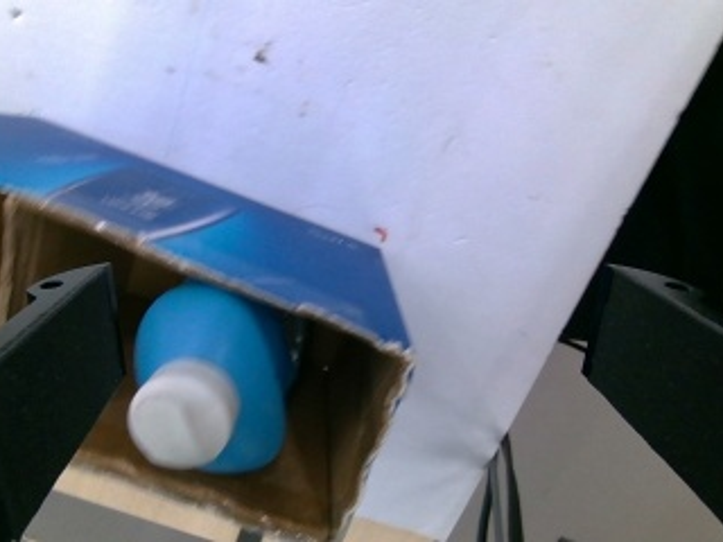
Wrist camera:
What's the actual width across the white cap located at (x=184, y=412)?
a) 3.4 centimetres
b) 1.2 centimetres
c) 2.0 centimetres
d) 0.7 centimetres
a)
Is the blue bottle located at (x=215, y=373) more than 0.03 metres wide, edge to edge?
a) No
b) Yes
b)
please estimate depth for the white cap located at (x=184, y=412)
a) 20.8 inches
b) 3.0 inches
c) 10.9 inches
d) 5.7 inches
d)
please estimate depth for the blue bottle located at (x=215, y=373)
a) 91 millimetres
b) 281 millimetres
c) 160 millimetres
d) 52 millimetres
c)
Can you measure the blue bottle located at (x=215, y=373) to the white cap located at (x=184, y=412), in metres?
0.018 metres
